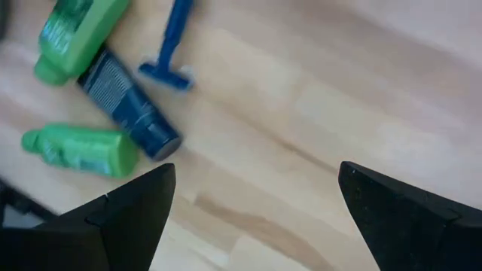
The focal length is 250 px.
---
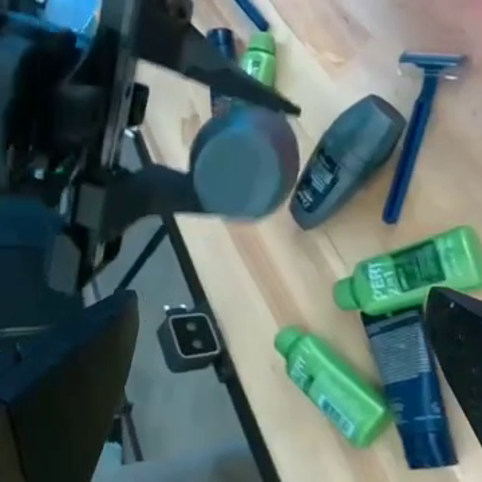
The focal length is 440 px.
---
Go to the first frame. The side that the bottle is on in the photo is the left.
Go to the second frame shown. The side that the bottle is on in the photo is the right.
